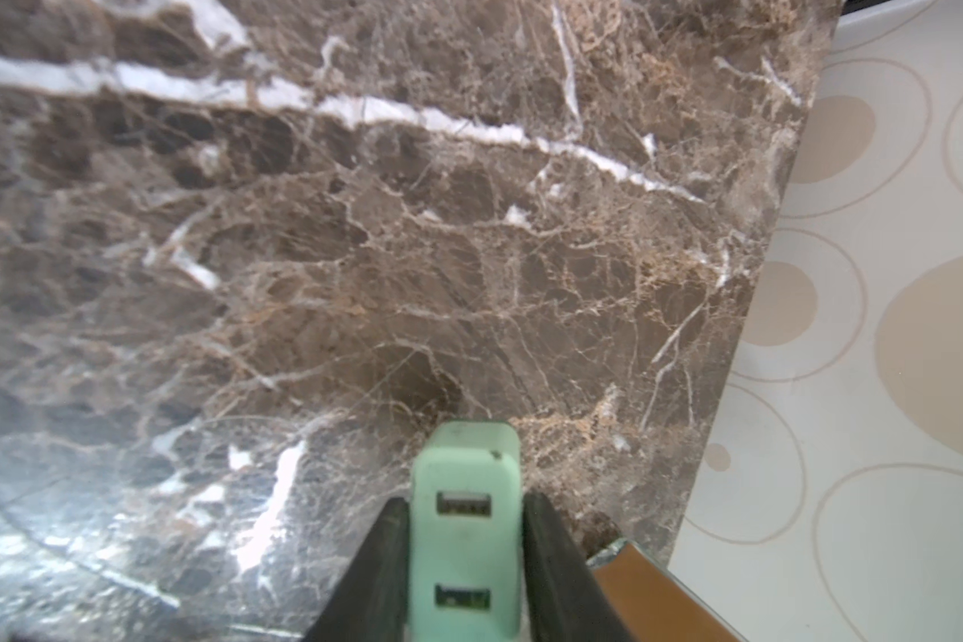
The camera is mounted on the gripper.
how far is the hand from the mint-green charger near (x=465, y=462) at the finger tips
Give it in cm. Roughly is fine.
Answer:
2cm
